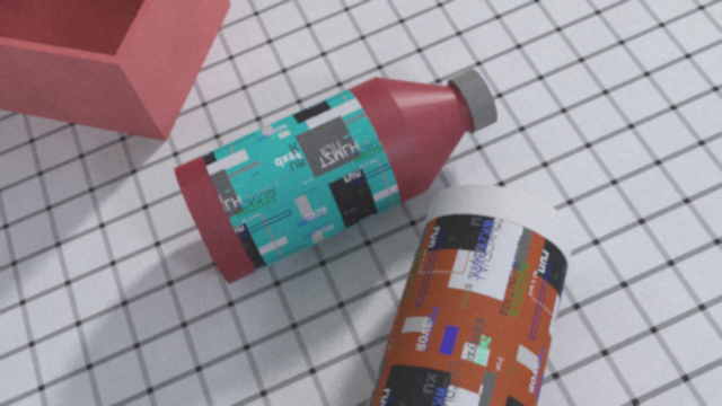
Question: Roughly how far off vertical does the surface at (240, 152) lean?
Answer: 74 degrees.

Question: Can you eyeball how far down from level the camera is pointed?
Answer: 60 degrees.

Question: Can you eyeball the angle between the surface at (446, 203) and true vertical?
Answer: 47 degrees.

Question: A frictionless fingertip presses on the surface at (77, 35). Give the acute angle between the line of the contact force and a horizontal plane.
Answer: 90 degrees.

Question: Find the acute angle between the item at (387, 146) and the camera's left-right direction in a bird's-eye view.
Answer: 24 degrees.

